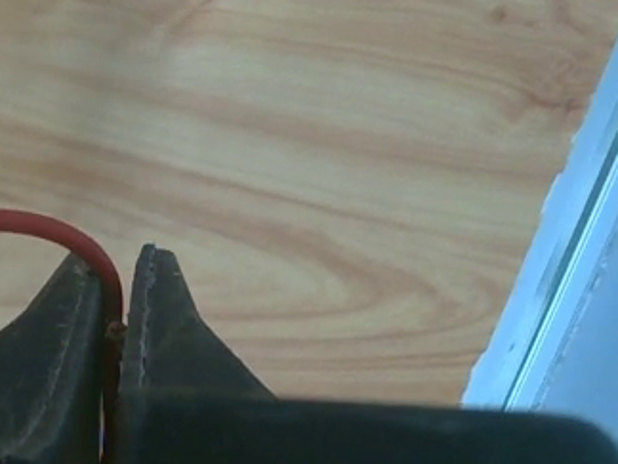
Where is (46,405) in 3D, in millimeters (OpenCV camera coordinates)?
(-25, 16, 75)

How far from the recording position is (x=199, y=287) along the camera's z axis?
0.185 meters

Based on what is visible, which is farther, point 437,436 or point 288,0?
point 288,0

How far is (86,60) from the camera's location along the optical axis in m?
0.151

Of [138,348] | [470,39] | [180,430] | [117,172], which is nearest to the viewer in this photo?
[180,430]

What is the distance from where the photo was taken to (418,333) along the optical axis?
0.724 feet

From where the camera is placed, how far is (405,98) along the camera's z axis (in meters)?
0.188

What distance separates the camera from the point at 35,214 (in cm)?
15.9

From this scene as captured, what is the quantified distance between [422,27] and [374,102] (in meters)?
0.019

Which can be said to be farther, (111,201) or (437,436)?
(111,201)

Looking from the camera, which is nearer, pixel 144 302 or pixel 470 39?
pixel 144 302

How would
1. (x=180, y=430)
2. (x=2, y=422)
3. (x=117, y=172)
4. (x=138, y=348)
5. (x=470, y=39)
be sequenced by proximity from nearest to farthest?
(x=180, y=430) → (x=2, y=422) → (x=138, y=348) → (x=117, y=172) → (x=470, y=39)

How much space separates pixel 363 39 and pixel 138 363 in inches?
4.24

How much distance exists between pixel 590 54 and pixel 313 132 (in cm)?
7.2

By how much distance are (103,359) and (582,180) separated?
206 mm

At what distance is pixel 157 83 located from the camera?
0.159m

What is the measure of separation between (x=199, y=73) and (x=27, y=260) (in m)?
0.052

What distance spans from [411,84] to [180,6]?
5.8 cm

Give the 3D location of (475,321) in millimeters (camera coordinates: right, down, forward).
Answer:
(42, 23, 228)

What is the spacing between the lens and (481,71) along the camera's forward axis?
19.4 cm

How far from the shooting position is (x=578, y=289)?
0.295 meters

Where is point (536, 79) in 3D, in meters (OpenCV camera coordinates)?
(0.052, -0.036, 0.202)

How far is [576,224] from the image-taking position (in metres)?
0.278
